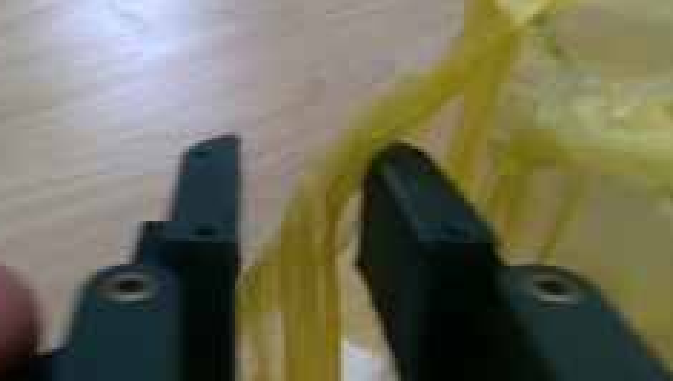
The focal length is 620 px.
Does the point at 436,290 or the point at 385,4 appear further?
the point at 385,4

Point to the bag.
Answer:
(313, 239)

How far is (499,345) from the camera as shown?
0.070 m

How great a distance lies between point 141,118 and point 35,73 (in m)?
0.065

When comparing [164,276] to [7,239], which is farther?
[7,239]

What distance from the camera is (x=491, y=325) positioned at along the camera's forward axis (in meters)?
0.074

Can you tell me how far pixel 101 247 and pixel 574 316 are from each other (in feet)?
0.658

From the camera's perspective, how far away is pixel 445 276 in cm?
7.7

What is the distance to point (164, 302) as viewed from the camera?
6.6 centimetres

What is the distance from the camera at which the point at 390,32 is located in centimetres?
34.5

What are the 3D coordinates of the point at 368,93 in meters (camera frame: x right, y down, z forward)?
(0.014, -0.048, 0.310)

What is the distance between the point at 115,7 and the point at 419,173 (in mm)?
290

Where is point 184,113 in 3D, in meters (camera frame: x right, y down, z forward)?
(-0.072, -0.036, 0.284)

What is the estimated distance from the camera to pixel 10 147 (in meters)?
0.257

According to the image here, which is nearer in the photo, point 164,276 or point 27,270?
point 164,276

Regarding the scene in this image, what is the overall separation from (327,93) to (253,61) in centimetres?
4.3

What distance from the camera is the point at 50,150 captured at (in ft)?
0.848

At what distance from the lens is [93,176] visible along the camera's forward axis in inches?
9.95
